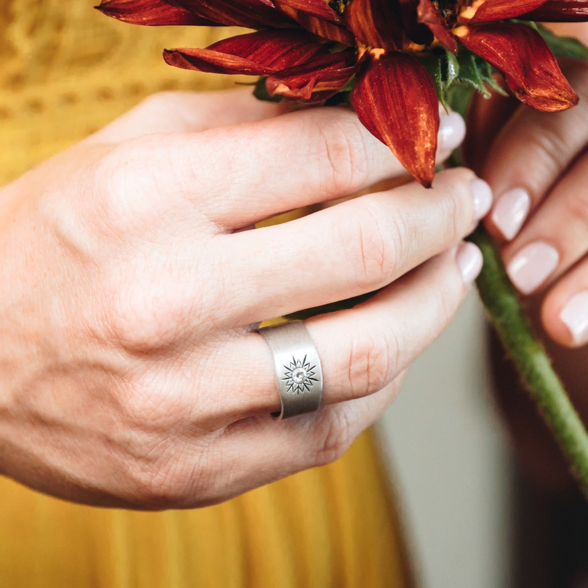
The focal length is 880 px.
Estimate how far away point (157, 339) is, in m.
0.190
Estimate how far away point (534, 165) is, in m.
0.237
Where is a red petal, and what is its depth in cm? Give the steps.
Pixel: (250, 53)
Endpoints: (165, 61), (324, 46)
Apparent span = sqrt((324 - 165)^2 + (61 - 46)^2) = 160 px
Physical span: about 3.1 cm
Depth = focal length * physical span / apparent span = 880 * 3.1 / 160 = 17.1 cm
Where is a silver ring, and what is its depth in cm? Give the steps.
Pixel: (294, 367)
Endpoints: (285, 323), (303, 413)
Apparent span = sqrt((303 - 285)^2 + (413 - 323)^2) = 92 px
Physical span: about 2.1 cm
Depth = focal length * physical span / apparent span = 880 * 2.1 / 92 = 20.1 cm
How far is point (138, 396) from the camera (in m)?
0.196
